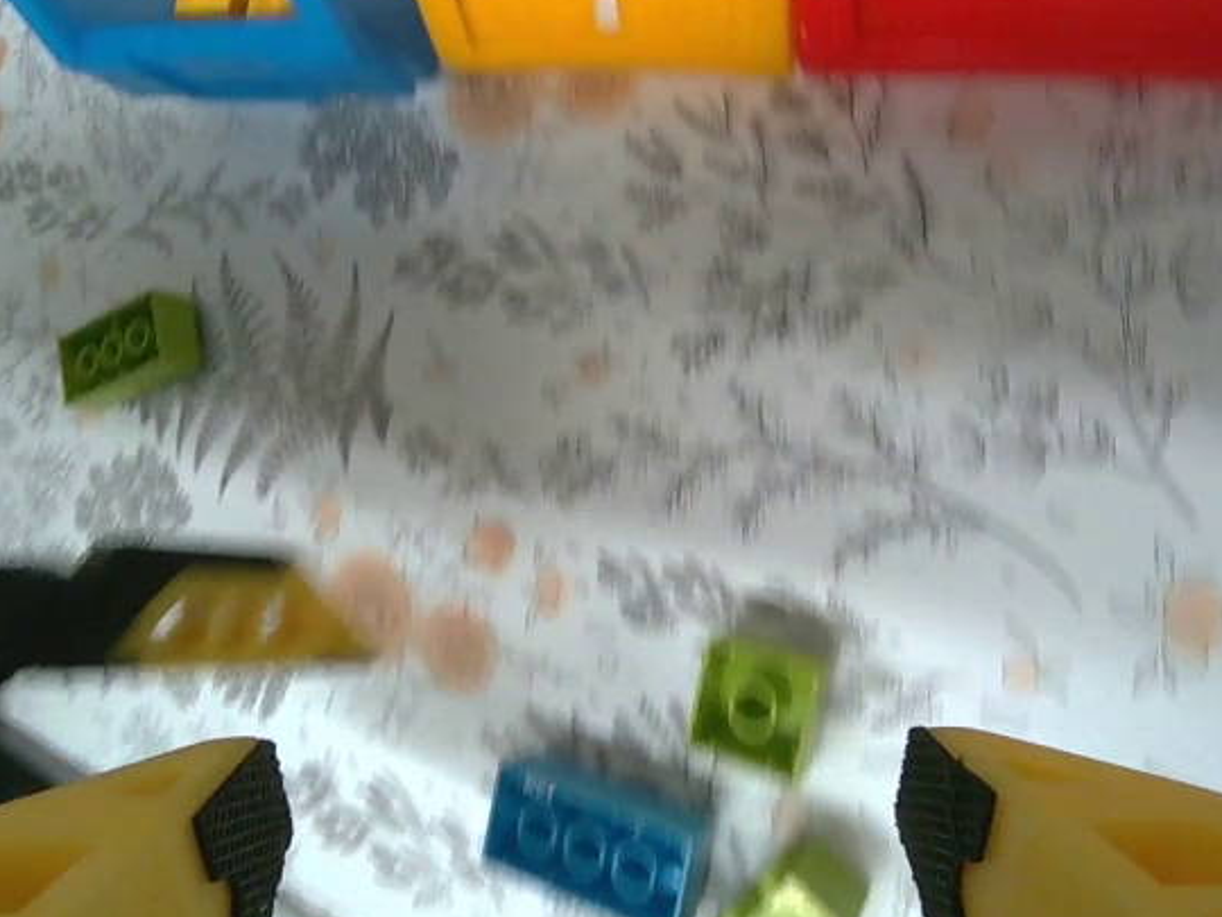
Prompt: Would the green brick at 139,347 mostly fit inside a crop of the image's right half?
Response: no

Prompt: Bucketing x into two bins where bin 0 is the left half, which does the green brick at 139,347 fall in, column 1 or column 0?
Response: column 0

